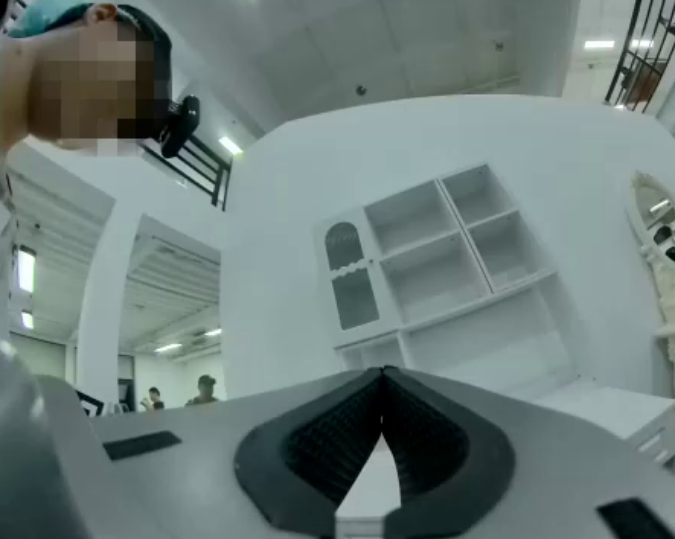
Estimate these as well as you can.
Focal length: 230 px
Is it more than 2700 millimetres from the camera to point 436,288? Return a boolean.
false
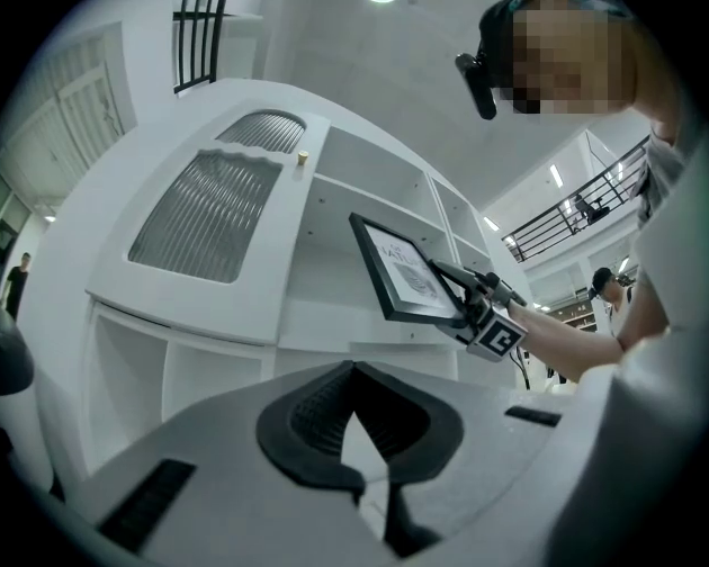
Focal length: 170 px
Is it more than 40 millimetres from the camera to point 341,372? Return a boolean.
true
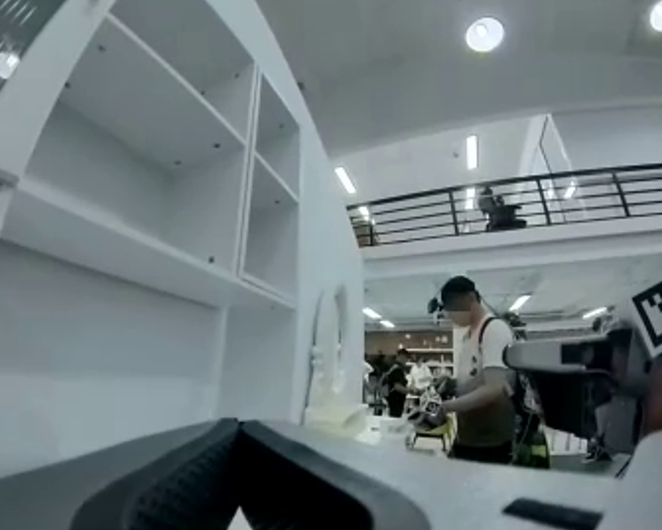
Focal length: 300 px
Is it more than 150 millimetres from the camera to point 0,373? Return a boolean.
true
